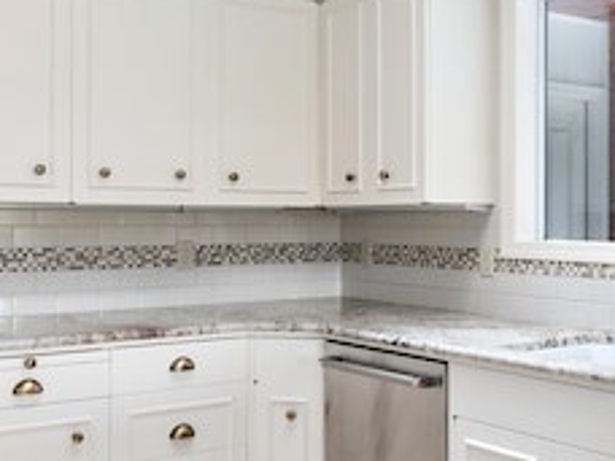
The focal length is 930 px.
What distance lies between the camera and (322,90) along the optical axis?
366cm

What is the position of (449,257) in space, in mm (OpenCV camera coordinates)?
(550, 102, 3551)

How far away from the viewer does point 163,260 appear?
12.0 ft

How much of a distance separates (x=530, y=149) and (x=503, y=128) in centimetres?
12

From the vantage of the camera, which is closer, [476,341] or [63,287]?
[476,341]

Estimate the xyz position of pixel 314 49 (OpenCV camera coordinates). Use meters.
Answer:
(0.03, -0.71, 3.67)

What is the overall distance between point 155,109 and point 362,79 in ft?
2.49

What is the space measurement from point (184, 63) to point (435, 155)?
95 centimetres

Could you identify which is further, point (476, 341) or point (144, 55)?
point (144, 55)

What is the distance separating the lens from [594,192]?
10.3ft

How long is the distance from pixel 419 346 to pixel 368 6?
1382 mm

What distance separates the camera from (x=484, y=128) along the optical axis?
3319mm

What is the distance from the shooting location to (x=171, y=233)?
3.68 m

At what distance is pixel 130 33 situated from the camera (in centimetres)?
325

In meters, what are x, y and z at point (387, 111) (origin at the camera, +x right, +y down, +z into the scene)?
(0.29, -0.43, 3.34)

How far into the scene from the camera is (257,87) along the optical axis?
3536 millimetres

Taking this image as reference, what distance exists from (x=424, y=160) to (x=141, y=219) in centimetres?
113

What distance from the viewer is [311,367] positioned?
3.11 m

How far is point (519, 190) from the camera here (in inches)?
129

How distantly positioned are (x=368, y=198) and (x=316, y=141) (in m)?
0.38
